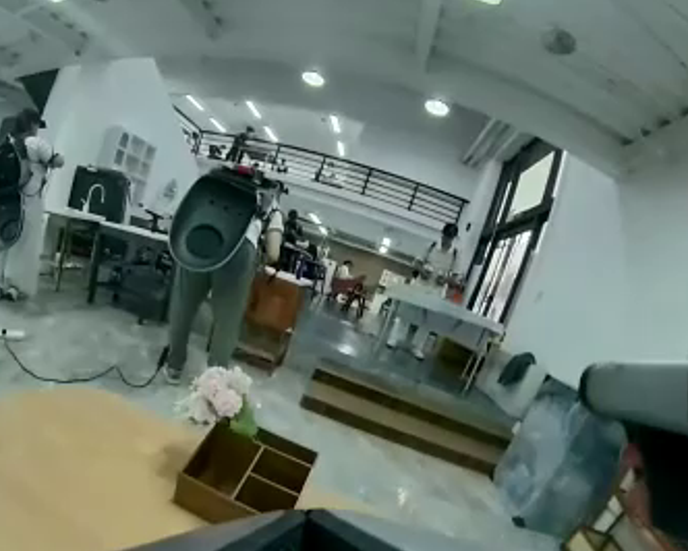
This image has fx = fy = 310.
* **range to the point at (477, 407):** 2.52m.
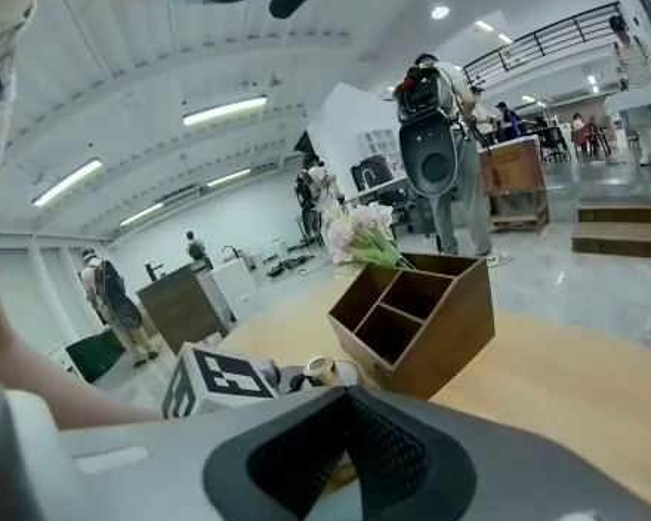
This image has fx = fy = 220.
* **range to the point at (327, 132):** 3.98m.
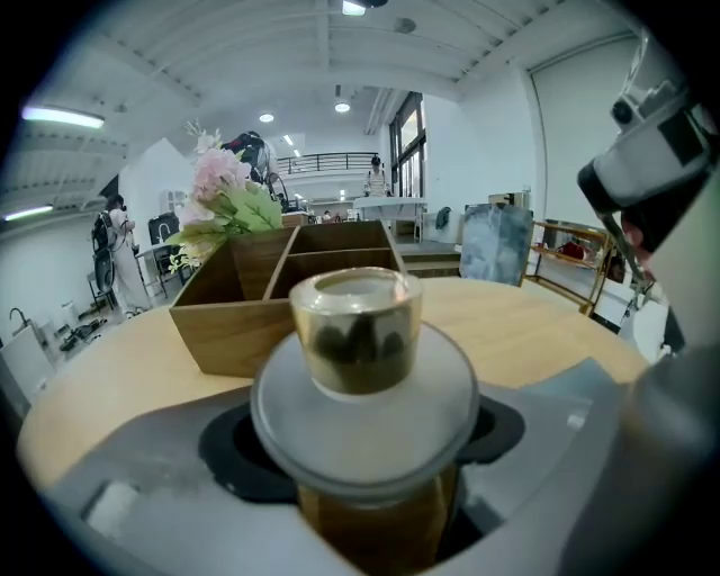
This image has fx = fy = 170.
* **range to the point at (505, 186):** 1.36m.
